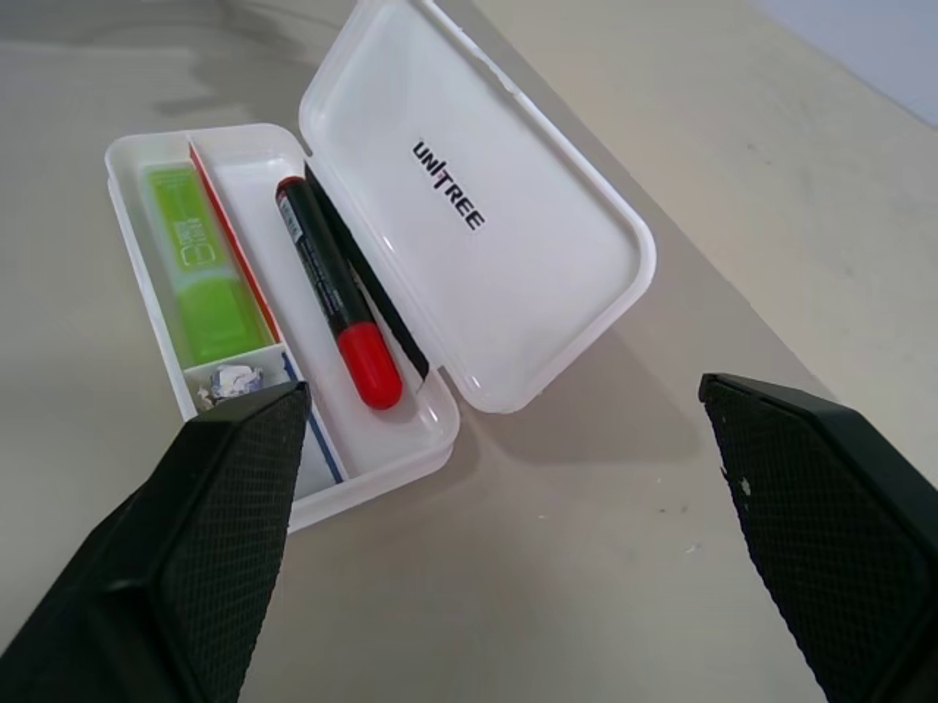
Q1. Tell me how far into the scene the red marker at x=359, y=340 sits, measured from the camera.
A1. ~22.5 centimeters

Q2. Can I get the width of the red marker at x=359, y=340?
A2. ~1.6 centimeters

